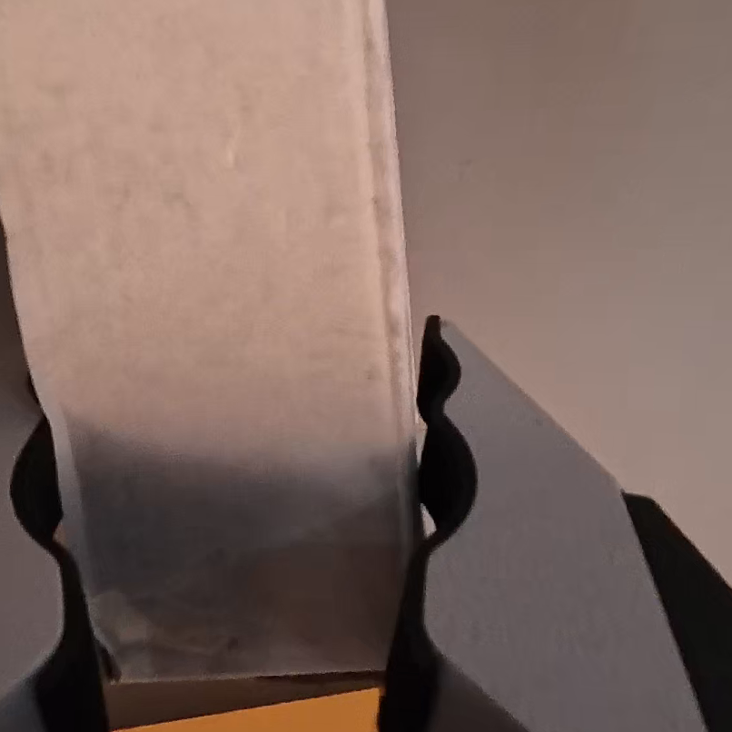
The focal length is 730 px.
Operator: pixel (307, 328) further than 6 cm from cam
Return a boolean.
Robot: true
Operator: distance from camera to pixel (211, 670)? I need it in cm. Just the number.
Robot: 11.1
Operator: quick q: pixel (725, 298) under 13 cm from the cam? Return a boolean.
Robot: false
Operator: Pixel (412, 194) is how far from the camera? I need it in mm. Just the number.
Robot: 225
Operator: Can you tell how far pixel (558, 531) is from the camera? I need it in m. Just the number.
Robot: 0.090
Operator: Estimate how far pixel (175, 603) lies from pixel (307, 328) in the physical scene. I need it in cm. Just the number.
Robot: 4.8
